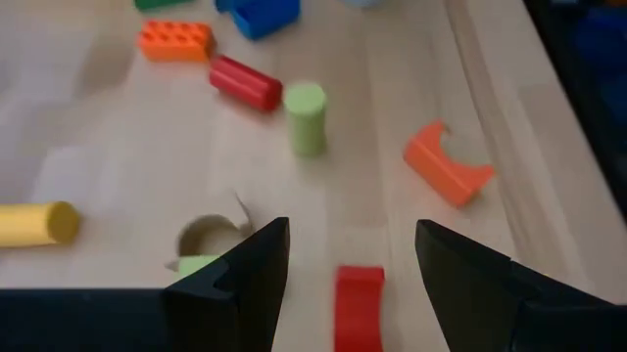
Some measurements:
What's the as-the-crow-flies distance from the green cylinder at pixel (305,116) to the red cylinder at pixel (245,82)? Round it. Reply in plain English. That's roughly 8 cm.
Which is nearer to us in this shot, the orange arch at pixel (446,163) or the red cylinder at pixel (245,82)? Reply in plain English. The orange arch sits closer.
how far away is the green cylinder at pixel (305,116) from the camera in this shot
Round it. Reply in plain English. The depth is 22 cm.
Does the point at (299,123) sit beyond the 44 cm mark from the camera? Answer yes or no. no
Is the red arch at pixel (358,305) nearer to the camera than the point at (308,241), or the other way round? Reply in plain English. Closer: the red arch at pixel (358,305)
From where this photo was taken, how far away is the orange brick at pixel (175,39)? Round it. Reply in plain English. Around 30 cm.
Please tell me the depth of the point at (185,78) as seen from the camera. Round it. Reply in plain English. Approximately 30 cm.
